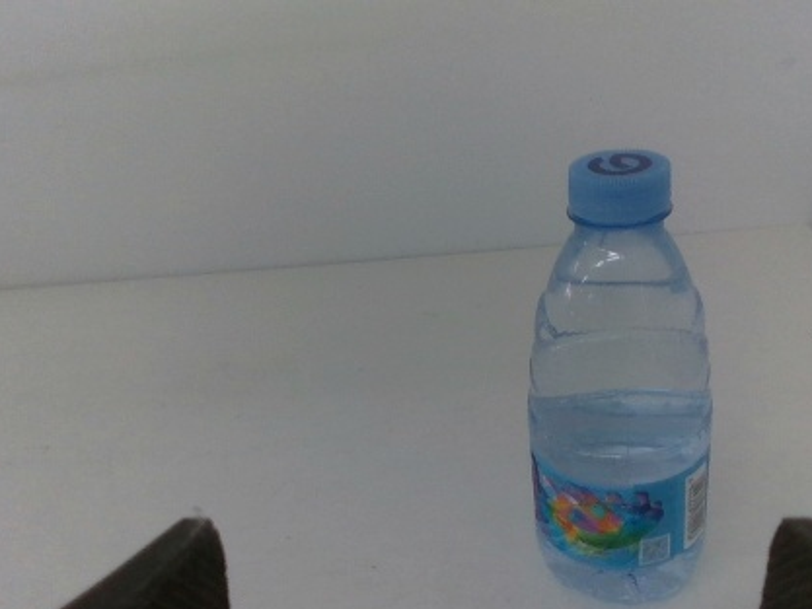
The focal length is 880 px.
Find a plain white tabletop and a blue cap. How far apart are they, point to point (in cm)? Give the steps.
Plain white tabletop: pixel (215, 429), depth ≈ 46.5 cm
Blue cap: pixel (620, 191), depth ≈ 25.1 cm
Offset across the image ≈ 19.3 cm
Depth offset = 46.5 - 25.1 = 21.4 cm
Straight-line distance = sqrt(offset across the image^2 + depth offset^2) = sqrt(19.3^2 + 21.4^2) = 28.8 cm
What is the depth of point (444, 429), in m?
0.446
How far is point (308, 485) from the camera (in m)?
0.416
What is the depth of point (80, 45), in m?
0.574
